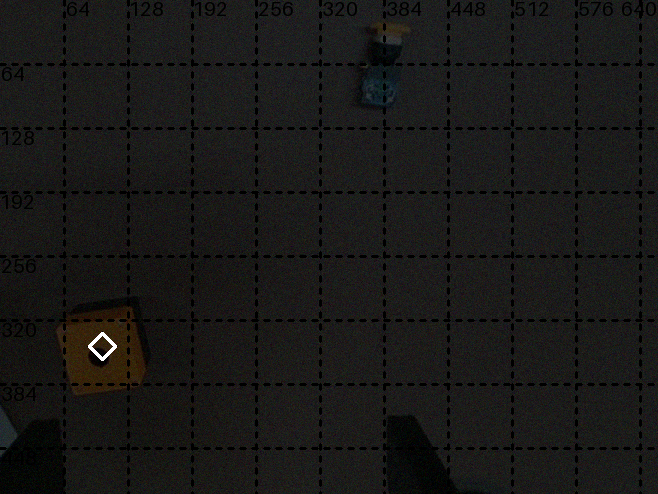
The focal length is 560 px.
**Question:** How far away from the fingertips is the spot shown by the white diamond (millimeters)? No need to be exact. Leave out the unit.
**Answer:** 427

